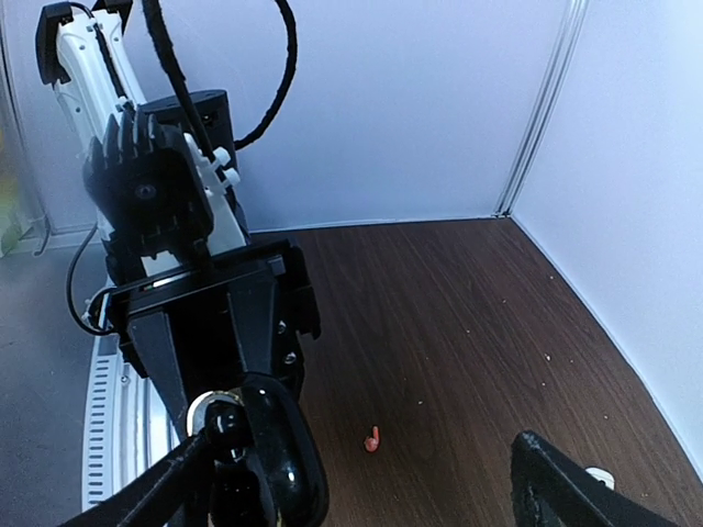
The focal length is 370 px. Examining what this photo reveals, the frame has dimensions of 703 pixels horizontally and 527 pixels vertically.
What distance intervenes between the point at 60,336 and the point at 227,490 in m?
0.500

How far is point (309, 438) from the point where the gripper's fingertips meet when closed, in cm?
1.6

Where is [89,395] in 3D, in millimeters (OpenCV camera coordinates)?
(-332, 167, 359)

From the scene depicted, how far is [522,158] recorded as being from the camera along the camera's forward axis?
78.6 cm

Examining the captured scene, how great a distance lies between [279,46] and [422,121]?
0.302 m

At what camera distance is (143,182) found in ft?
0.334

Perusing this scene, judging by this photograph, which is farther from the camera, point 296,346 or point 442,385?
point 442,385

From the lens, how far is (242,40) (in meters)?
0.473

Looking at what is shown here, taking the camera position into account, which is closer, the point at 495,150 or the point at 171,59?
the point at 171,59

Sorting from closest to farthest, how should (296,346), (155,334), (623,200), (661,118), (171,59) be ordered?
(171,59)
(155,334)
(296,346)
(661,118)
(623,200)

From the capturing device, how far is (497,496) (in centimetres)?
35.5

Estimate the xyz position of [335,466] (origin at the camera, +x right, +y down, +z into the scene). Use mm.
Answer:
(-23, 225, 368)

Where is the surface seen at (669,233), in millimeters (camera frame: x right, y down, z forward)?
(525, -47, 471)

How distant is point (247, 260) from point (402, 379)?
35.4cm

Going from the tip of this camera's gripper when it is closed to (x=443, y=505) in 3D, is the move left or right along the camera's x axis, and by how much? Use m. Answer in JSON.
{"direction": "right", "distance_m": 0.094}

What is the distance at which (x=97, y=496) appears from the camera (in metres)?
0.275

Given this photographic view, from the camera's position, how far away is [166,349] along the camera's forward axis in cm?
12.9

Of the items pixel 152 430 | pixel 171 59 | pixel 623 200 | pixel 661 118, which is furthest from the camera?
pixel 623 200

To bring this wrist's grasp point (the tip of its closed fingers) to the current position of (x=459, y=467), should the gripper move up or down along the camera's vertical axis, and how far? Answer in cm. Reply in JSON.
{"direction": "down", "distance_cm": 18.8}

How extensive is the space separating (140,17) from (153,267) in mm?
471

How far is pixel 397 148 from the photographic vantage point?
0.693m

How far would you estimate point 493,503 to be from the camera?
0.348 m

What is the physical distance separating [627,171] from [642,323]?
276mm

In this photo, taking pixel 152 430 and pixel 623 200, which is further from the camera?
pixel 623 200

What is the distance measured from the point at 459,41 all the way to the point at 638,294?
56.0 centimetres

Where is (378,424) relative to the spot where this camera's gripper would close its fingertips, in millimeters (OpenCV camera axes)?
(24, 140, 323)

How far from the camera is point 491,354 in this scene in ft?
1.702
